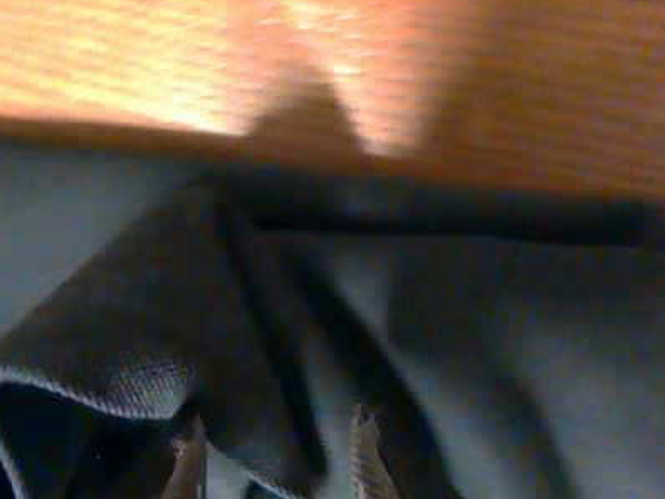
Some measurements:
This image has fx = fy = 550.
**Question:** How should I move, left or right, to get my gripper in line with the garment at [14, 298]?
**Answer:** left

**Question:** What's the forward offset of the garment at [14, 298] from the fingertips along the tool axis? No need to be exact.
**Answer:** 5 cm

